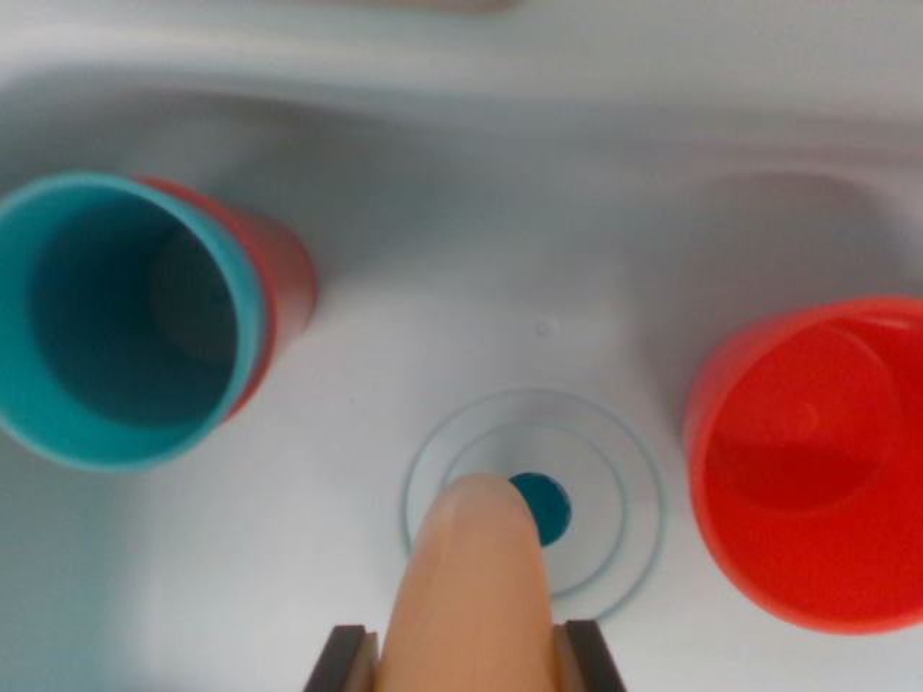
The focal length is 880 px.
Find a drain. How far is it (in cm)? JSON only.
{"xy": [537, 490], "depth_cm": 19.8}
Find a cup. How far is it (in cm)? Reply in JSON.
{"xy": [123, 320], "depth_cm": 16.6}
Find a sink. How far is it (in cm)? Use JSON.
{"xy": [476, 188], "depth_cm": 18.4}
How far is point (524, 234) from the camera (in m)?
0.19
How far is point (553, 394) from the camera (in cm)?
19.4
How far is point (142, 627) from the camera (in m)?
0.20
